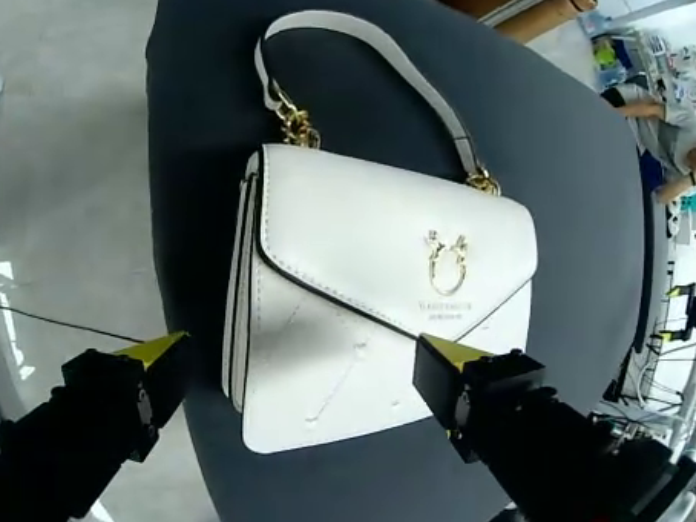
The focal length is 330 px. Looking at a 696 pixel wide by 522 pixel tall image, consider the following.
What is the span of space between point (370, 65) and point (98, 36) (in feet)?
3.200

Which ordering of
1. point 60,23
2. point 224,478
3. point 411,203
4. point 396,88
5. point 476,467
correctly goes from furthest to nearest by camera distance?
point 60,23 → point 476,467 → point 396,88 → point 224,478 → point 411,203

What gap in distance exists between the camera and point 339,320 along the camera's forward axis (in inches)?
5.16

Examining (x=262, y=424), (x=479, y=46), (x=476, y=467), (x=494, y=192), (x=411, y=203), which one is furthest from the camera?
(x=476, y=467)

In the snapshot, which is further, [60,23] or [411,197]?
[60,23]

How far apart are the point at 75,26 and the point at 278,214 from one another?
1112 mm

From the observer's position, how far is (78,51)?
1.787ft

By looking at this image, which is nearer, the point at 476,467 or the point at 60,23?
the point at 476,467

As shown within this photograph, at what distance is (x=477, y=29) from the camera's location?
0.257 meters

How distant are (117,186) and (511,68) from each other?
87.5cm

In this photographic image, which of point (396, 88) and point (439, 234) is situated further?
point (396, 88)

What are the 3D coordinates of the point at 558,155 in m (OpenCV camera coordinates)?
(0.274, -0.122, 0.334)

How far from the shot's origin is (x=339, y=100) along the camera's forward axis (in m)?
0.188

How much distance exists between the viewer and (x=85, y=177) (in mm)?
620

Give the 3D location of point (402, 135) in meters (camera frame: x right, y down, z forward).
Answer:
(0.040, -0.085, 0.212)

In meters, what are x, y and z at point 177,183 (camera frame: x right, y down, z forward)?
(-0.088, -0.039, 0.148)

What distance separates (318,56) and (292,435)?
214 millimetres

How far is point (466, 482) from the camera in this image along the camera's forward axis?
302 mm

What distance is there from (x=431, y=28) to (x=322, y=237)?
0.232 m

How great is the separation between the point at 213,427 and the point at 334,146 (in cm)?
18.7

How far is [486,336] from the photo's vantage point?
0.585 feet

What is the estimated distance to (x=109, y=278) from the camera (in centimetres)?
67.8

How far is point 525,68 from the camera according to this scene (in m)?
0.300
